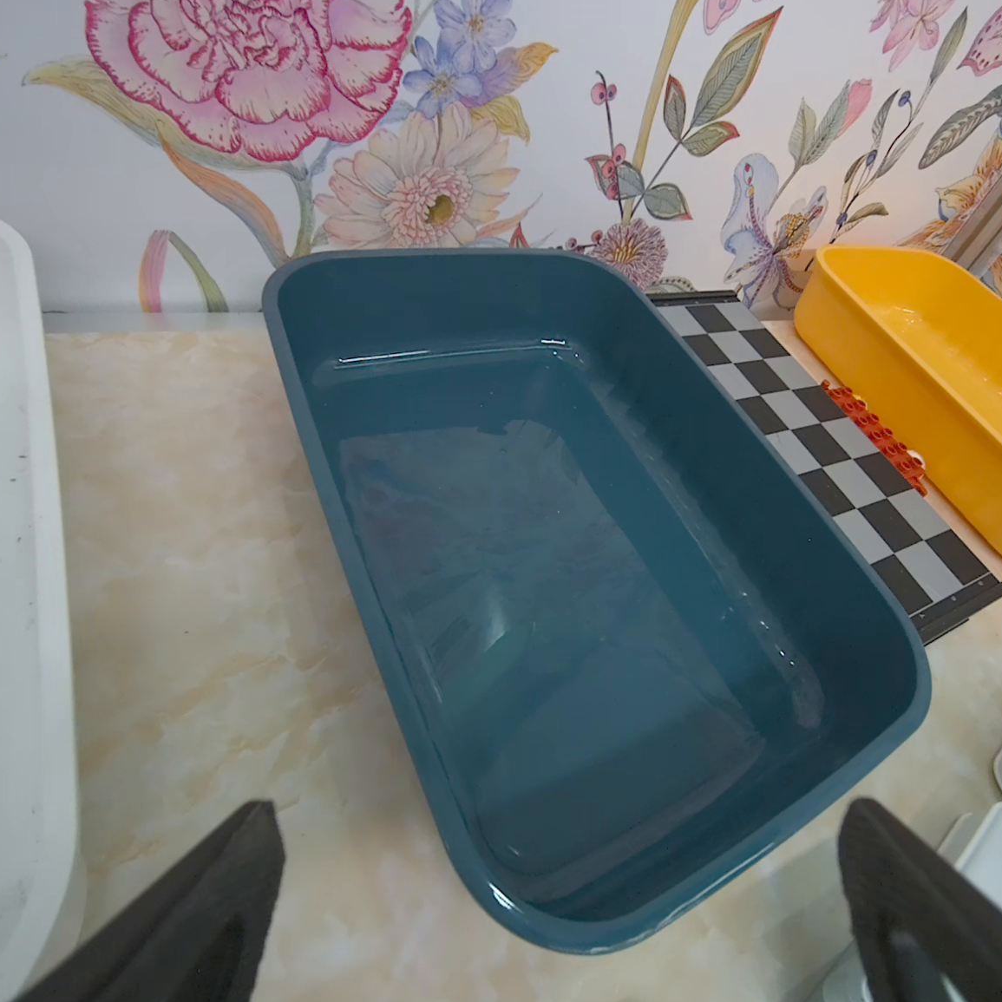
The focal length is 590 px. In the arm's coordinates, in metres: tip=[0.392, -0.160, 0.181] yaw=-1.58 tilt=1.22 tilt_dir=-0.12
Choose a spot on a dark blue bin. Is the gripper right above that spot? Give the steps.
Dark blue bin: at (649, 653)
Spot straight below the gripper: (436, 964)
Error right in the picture ~ 0.096 m
Error up in the picture ~ 0.130 m
Picture right, in the arm's axes = (cos(yaw), sin(yaw)) = (cos(-1.58), sin(-1.58)) = (-0.009, -1.000)
Picture up, in the arm's axes = (-sin(yaw), cos(yaw)) = (1.000, -0.009)
Move = error right * picture right + error up * picture up = 0.096 * (-0.009, -1.000) + 0.130 * (1.000, -0.009) = (0.129, -0.097) m
Goal = tip + move = (0.392, -0.160) + (0.129, -0.097) = (0.521, -0.257) m
Distance to move = sqrt(0.129**2 + (-0.097)**2) = 0.161 m
Lined up (within 0.02 m)? 0.161 >= 0.02, so no
